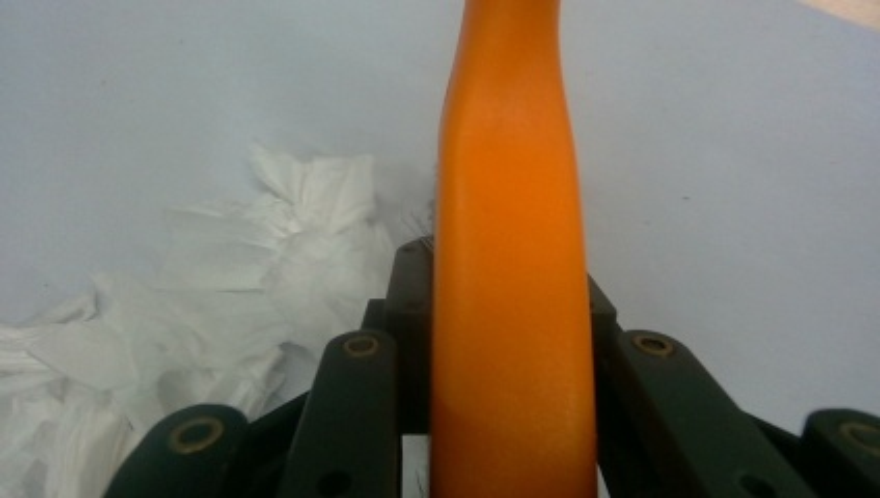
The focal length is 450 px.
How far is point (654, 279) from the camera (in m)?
0.142
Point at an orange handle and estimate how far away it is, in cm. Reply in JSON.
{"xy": [511, 391], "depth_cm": 6.7}
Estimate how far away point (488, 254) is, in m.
0.076
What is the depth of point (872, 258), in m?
0.140
